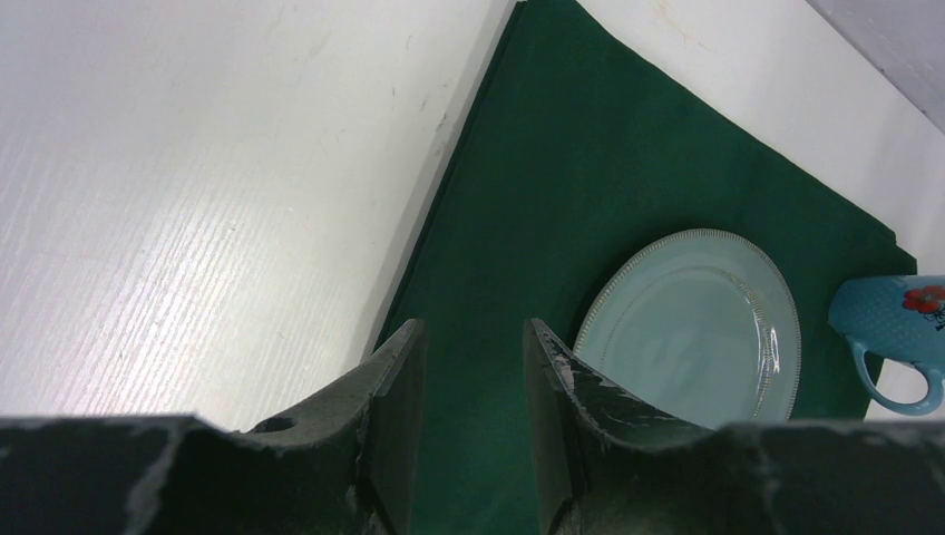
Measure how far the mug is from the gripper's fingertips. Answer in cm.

~40.1cm

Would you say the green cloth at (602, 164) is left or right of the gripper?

right

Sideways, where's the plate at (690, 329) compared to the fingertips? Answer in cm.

right: 16.2cm

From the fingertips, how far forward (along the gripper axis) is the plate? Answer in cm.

~11.5cm

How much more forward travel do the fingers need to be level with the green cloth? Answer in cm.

~18.6cm

